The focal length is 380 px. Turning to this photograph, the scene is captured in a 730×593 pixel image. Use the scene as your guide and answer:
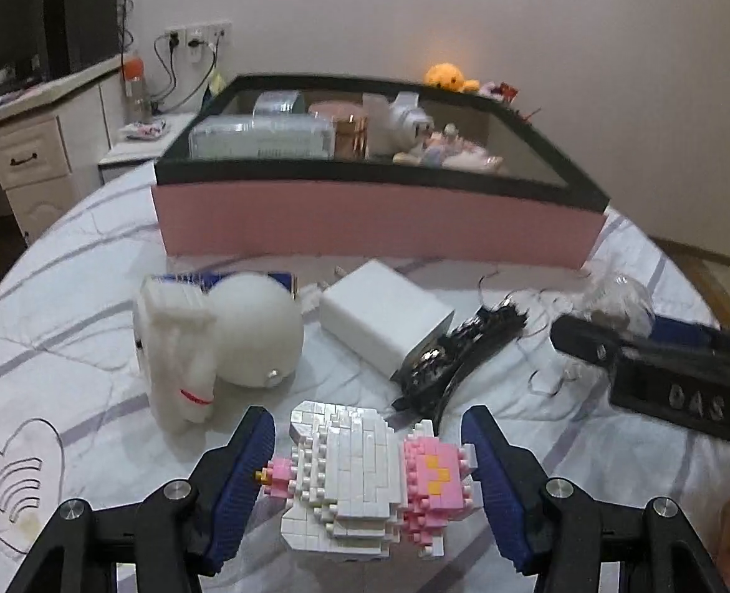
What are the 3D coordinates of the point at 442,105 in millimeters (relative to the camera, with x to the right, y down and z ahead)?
(81, -203, 367)

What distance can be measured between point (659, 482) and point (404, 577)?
126 mm

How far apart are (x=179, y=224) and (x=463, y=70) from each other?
4.399 ft

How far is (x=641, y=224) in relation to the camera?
5.643 ft

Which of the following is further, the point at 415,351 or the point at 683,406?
the point at 415,351

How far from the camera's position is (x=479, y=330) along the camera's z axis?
0.568 ft

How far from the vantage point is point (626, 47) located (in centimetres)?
106.5

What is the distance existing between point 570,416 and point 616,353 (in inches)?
1.84

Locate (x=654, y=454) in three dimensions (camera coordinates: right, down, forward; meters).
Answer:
(0.140, 0.074, 0.134)

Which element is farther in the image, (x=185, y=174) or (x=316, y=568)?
(x=185, y=174)

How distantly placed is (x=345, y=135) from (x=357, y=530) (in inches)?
9.24

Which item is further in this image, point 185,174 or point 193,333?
point 185,174

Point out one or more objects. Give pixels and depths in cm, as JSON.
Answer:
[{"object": "bedspread", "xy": [62, 341], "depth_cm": 14.5}]

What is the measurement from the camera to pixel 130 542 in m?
0.06

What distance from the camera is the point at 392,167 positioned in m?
0.18

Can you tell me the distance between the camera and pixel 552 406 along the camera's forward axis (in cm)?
15.3

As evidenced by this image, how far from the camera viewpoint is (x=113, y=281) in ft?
0.59

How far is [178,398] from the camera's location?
0.365ft
